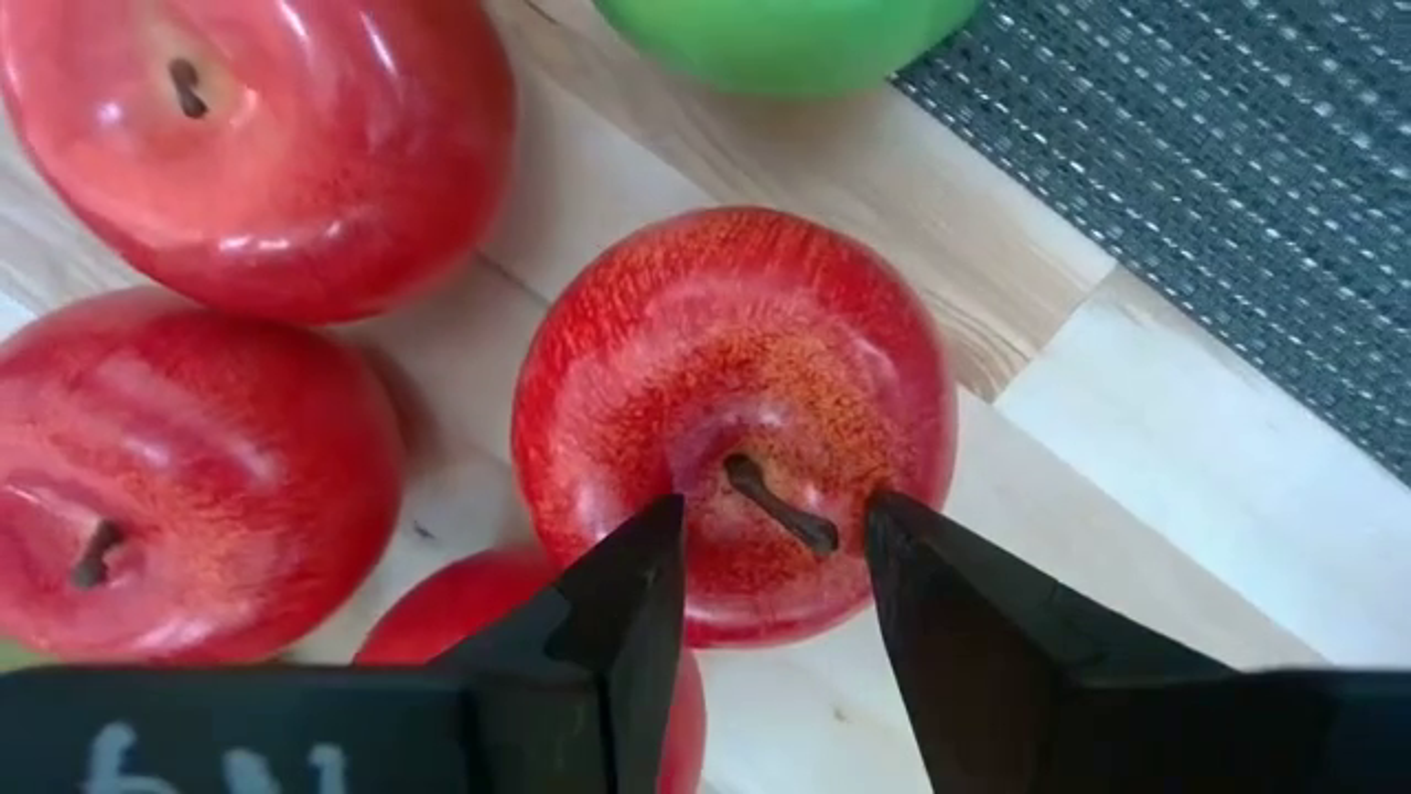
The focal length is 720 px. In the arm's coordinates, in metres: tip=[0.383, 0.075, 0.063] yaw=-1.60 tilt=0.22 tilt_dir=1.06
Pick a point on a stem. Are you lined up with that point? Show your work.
Stem: pixel (810, 528)
Where the gripper would land: (784, 522)
Gap right in the picture ≈ 0.004 m
Gap up in the picture ≈ -0.001 m
Picture right, in the arm's axes = (cos(yaw), sin(yaw)) = (cos(-1.60), sin(-1.60)) = (-0.029, -1.000)
Picture up, in the arm's axes = (-sin(yaw), cos(yaw)) = (1.000, -0.029)
Move = gap right × picture right + gap up × picture up = 0.004 × (-0.029, -1.000) + (-0.001) × (1.000, -0.029) = (-0.001, -0.004) m
New position = tip + move = (0.383, 0.075) + (-0.001, -0.004) = (0.382, 0.071) m
Length of the move = √((-0.001)² + (-0.004)²) = 0.004 m
Lined up (within 0.02 m)? 0.004 < 0.02, so yes
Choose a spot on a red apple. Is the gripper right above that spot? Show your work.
Red apple: pixel (267, 135)
Where the gripper would land: (784, 522)
Gap right in the picture ≈ -0.082 m
Gap up in the picture ≈ 0.057 m
Picture right, in the arm's axes = (cos(yaw), sin(yaw)) = (cos(-1.60), sin(-1.60)) = (-0.029, -1.000)
Picture up, in the arm's axes = (-sin(yaw), cos(yaw)) = (1.000, -0.029)
Move = gap right × picture right + gap up × picture up = -0.082 × (-0.029, -1.000) + 0.057 × (1.000, -0.029) = (0.059, 0.080) m
New position = tip + move = (0.383, 0.075) + (0.059, 0.080) = (0.442, 0.155) m
Length of the move = √(0.059² + 0.080²) = 0.099 m
Lined up (within 0.02 m)? 0.099 ≥ 0.02, so no
